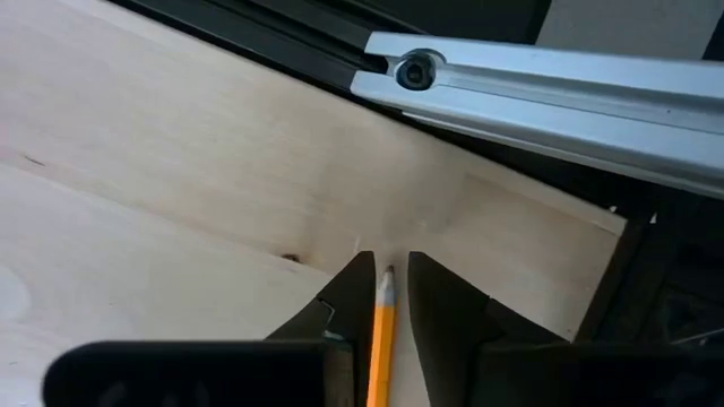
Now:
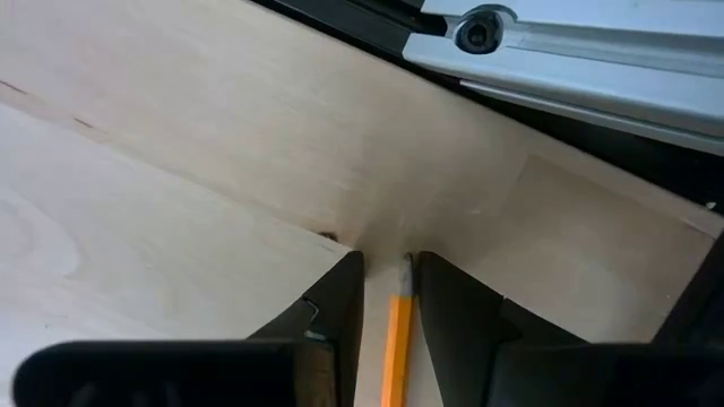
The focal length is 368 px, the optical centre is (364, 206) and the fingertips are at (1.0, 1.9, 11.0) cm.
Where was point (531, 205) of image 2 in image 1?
[470, 217]
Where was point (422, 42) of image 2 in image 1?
[368, 79]
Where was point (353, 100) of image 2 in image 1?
[307, 130]
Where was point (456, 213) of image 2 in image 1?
[406, 229]
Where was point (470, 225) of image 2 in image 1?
[419, 239]
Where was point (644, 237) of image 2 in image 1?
[566, 239]
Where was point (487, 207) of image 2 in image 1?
[432, 222]
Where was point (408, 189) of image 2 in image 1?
[362, 210]
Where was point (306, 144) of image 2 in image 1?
[265, 174]
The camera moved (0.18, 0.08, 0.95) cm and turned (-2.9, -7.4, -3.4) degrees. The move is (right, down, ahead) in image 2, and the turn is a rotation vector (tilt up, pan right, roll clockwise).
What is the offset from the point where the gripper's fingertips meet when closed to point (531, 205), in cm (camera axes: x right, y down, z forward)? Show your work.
Same point in image 1: (470, 217)
Lens distortion: small
With the camera's turn undone = (470, 217) rotated by (2.9, 7.4, 3.4) degrees = (523, 206)
Shift in x = 523 − 531 = -8 px, too small to triangulate
Depth by eye ≈ 10.7 cm
Right of the camera = (x − centre x) × depth / focal length = (531 − 364) × 10.7 / 368 = 4.9 cm
Down from the camera = (y − centre y) × depth / focal length = (205 − 206) × 10.7 / 368 = 0.0 cm
Offset = (right, down, depth) − fingertips = (4.9, 0.0, 10.7) − (1.0, 1.9, 11.0) = (3.9, -1.9, -0.3) cm
Would closing now pinch that exact spot? no
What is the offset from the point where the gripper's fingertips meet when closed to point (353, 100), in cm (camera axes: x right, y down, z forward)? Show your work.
Same point in image 1: (307, 130)
Lens distortion: small, but the point shifts too little to triangulate reliably
Depth by eye ≈ 10.0 cm
Right of the camera = (x − centre x) × depth / focal length = (353 − 364) × 10.0 / 368 = -0.3 cm
Down from the camera = (y − centre y) × depth / focal length = (100 − 206) × 10.0 / 368 = -2.9 cm
Offset = (right, down, depth) − fingertips = (-0.3, -2.9, 10.0) − (1.0, 1.9, 11.0) = (-1.3, -4.8, -1.0) cm
Would closing now pinch that exact spot? no
